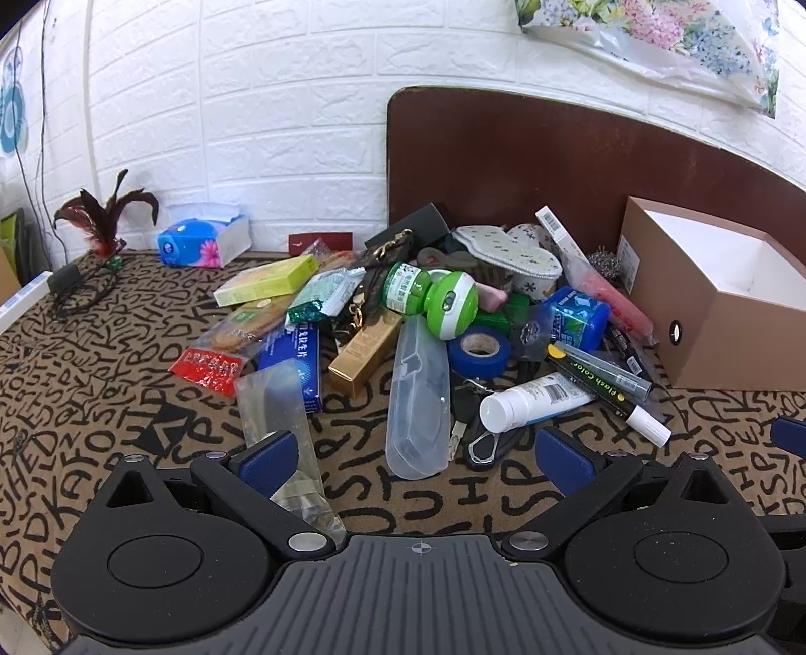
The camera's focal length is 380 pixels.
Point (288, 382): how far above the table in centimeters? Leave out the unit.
2.7

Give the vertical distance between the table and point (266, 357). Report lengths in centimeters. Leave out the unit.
1.5

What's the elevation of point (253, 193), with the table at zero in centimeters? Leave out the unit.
8.7

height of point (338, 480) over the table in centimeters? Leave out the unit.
0.0

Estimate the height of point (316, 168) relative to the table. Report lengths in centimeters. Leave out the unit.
12.2

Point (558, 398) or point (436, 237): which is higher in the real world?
point (436, 237)

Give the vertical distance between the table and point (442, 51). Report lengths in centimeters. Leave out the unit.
30.1

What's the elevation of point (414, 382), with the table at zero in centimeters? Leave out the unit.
3.8

